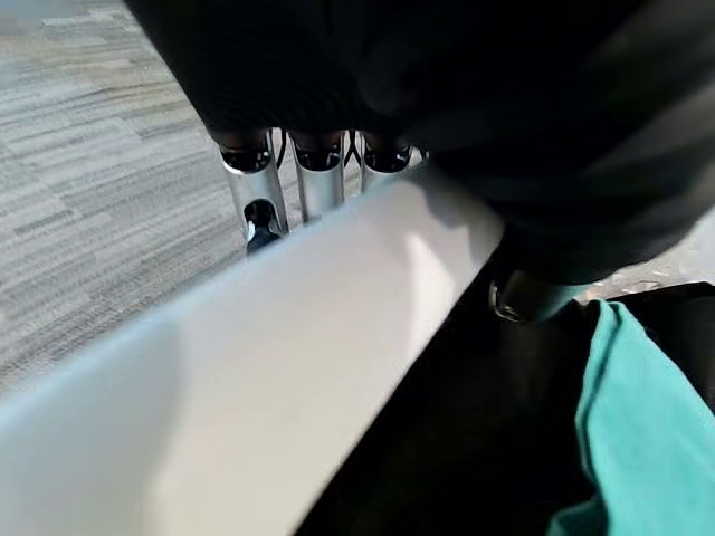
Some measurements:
[request] Pixel (139,295) and pixel (152,248): distance? Measure in m. No need to be exact. Return JSON.
[reply] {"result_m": 0.10}
[request] Any idea how far pixel (20,460) is from pixel (58,364)? Measure in m. No need to be exact. Return JSON.
[reply] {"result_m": 0.57}
[request] What is the depth value of pixel (58,364)? Measure in m. No need to be exact. Return JSON.
[reply] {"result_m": 0.47}
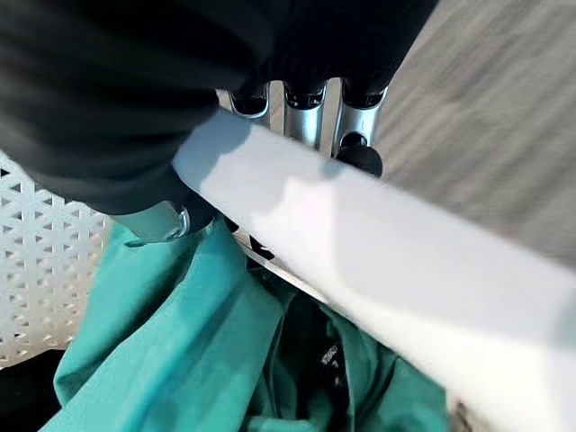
[request] Pixel (151,205) and pixel (418,170): distance? Measure in m. No need to be exact. Return JSON.
[reply] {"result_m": 0.77}
[request] Any idea how far pixel (176,85) is from pixel (234,247)? Measure in m. No need to be exact. Return JSON.
[reply] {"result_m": 0.06}
[request] What is the depth value of pixel (419,364)? Measure in m. No need to be exact. Return JSON.
[reply] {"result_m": 0.06}
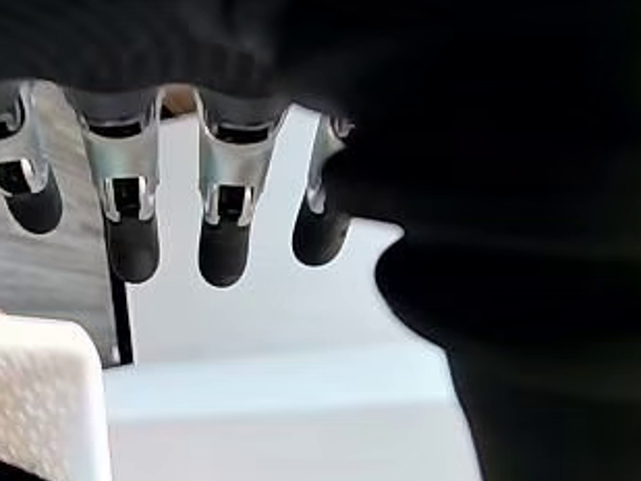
[request] Pixel (38,448) and pixel (332,104): distance? Measure in m. No need to be exact. Return JSON.
[reply] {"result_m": 0.41}
[request] Any idea how far pixel (341,59) is from pixel (268,106)? Measure in m. No need to be exact. Return JSON.
[reply] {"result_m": 0.04}
[request] What is the depth value of pixel (38,448)? Measure in m. No need to be exact. Return JSON.
[reply] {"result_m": 0.39}
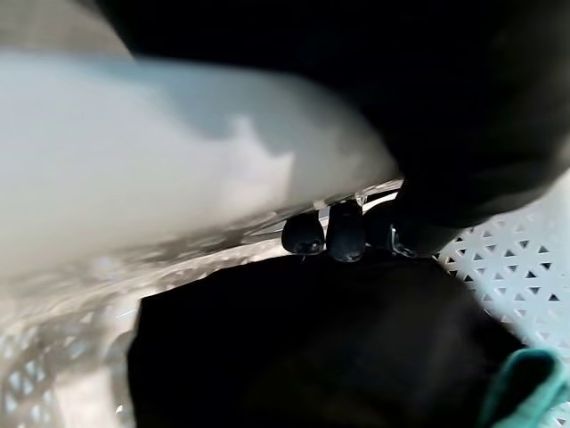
[request] Pixel (147,88) and pixel (276,160): distance? Measure in m. No need to be exact. Return JSON.
[reply] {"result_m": 0.03}
[request] Any idea how far pixel (384,166) is from pixel (177,208)? Measure in m. No need to be exact. Return JSON.
[reply] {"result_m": 0.06}
[request] What is the depth value of pixel (389,151)? Measure in m. No need to be exact. Return JSON.
[reply] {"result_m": 0.08}
